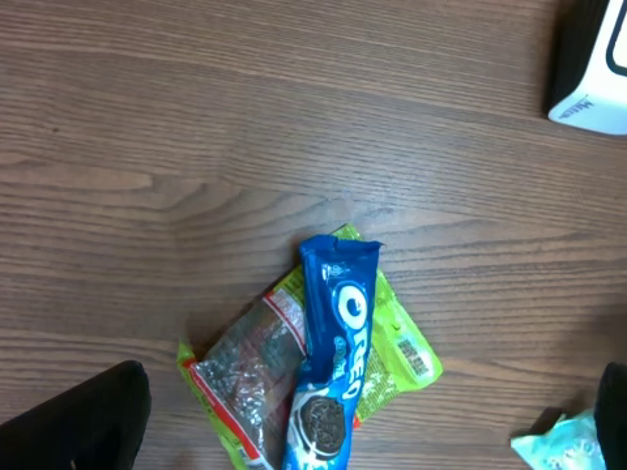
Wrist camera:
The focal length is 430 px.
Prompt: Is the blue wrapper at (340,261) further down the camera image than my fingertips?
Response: No

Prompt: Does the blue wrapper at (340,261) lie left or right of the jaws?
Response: Left

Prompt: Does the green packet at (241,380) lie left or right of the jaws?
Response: Left

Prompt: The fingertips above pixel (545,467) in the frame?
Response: Yes

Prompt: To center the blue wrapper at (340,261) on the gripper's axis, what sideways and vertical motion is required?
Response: 1.7 centimetres to the left, then 6.9 centimetres down

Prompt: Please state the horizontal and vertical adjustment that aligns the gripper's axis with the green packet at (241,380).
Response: 8.7 centimetres to the left, then 14.6 centimetres down

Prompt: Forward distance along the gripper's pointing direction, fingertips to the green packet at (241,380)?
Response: 14.8 centimetres

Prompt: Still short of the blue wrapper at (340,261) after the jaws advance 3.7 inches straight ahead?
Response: Yes

